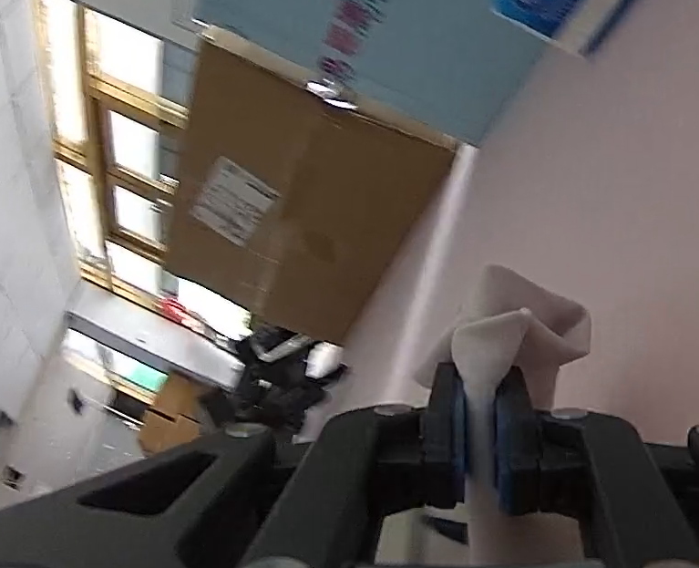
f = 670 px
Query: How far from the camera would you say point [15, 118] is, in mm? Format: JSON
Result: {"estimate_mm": 3378}
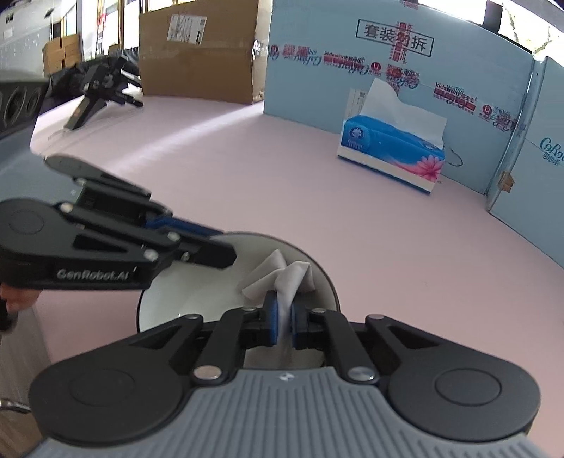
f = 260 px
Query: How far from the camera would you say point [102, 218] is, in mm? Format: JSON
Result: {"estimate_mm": 107}
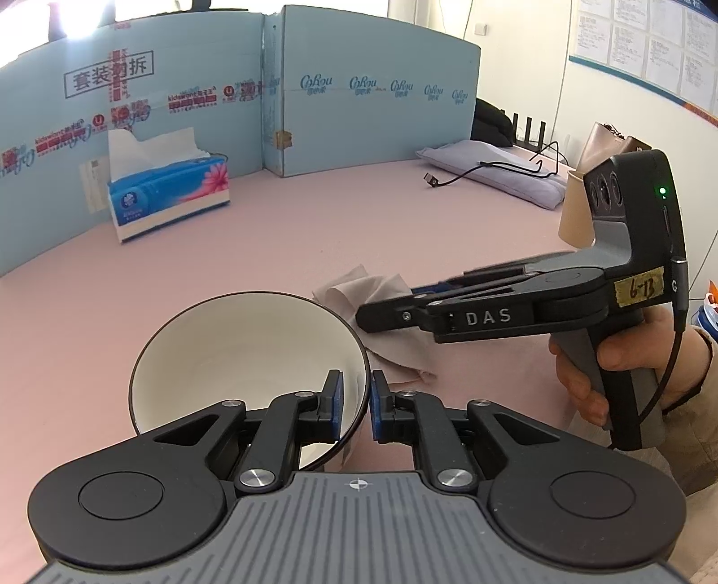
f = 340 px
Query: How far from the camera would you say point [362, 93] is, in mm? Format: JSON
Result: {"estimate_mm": 476}
